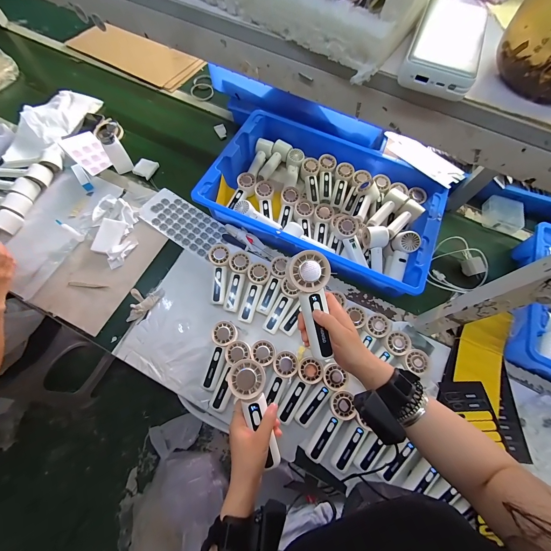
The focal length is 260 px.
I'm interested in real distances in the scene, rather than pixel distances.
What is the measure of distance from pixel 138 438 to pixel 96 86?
1594 millimetres

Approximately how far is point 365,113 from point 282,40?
13.4 centimetres

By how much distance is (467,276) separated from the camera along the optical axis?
2.543 ft

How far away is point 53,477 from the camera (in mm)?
1182

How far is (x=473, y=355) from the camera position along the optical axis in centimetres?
65.6

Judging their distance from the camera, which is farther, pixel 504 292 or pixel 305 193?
pixel 305 193

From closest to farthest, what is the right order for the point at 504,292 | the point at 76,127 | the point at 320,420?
1. the point at 504,292
2. the point at 320,420
3. the point at 76,127

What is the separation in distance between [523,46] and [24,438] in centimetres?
194.9

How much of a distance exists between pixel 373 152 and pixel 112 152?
839mm

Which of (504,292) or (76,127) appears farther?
(76,127)

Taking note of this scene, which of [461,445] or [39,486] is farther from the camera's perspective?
[39,486]

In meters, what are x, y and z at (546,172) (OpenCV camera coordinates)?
(0.308, -0.118, 0.295)

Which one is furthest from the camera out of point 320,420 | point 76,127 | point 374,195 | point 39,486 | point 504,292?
point 39,486

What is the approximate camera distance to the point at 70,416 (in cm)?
125.1

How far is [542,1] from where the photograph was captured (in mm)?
249

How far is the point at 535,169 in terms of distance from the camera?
299mm

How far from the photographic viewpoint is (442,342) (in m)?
0.69

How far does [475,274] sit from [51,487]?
1.93 meters

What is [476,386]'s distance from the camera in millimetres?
627

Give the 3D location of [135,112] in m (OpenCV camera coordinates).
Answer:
(-0.564, -0.656, 1.044)

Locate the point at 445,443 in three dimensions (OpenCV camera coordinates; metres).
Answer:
(0.231, 0.228, 0.352)

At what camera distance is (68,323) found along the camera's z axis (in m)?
0.67

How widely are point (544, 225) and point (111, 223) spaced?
4.179 feet
